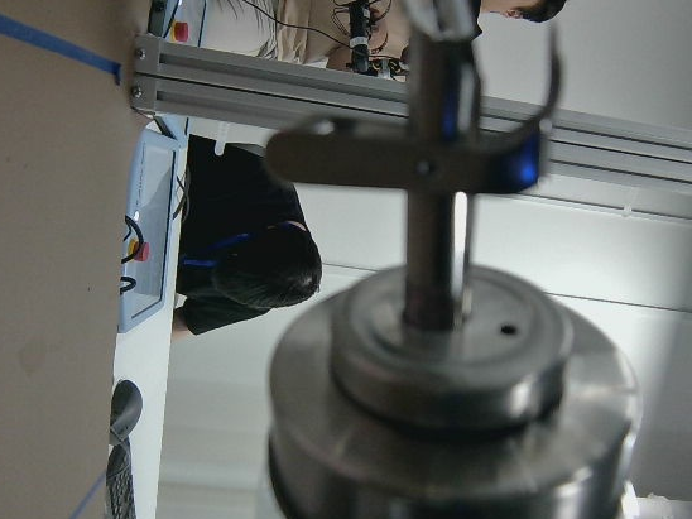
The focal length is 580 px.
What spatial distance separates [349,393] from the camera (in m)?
0.14

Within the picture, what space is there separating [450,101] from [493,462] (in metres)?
0.08

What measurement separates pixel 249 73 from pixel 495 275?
1.371 ft

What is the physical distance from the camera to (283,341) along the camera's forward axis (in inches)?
6.61

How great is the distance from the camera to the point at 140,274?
911 mm

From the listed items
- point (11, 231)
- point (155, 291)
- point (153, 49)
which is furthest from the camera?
point (155, 291)

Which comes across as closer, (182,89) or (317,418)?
(317,418)

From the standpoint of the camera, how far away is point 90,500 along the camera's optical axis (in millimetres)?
583

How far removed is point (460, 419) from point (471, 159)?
0.06 metres

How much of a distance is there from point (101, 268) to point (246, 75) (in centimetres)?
21.5

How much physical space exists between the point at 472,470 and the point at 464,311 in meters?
0.04

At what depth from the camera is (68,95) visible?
1.370 ft

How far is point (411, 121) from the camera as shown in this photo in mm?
142

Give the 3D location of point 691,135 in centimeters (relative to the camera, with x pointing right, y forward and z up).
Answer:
(33.3, 55.0, 12.0)

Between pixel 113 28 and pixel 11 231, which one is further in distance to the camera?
pixel 113 28

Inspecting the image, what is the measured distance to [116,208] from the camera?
0.55 m

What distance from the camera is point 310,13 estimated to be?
155.0cm

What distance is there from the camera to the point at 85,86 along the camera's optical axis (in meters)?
0.44

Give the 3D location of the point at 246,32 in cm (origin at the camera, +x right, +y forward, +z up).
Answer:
(-23.3, 139.2, 53.7)

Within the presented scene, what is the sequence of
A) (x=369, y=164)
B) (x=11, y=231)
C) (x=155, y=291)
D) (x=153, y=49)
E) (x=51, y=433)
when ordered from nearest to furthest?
1. (x=369, y=164)
2. (x=11, y=231)
3. (x=51, y=433)
4. (x=153, y=49)
5. (x=155, y=291)

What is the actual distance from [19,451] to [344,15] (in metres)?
1.38

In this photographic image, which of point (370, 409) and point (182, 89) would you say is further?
point (182, 89)

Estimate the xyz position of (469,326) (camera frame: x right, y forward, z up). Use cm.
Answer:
(3.1, 14.5, -1.7)
